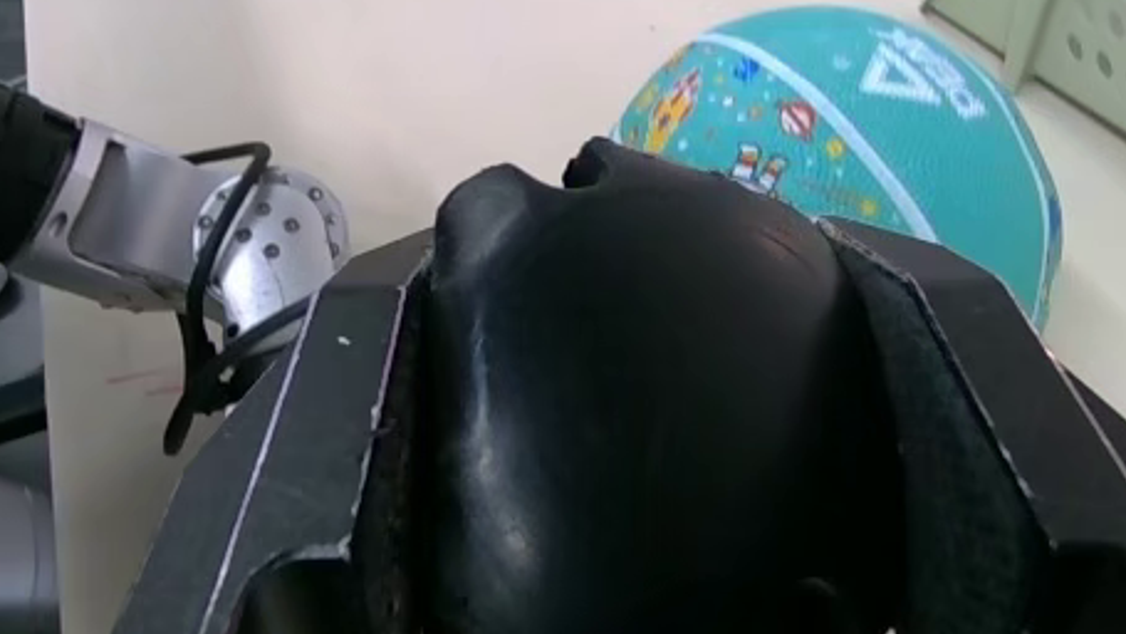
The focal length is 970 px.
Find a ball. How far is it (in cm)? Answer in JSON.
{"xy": [840, 112], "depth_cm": 30.0}
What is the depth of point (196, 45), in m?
0.541
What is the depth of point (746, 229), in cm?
8.1
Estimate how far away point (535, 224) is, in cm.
7.8
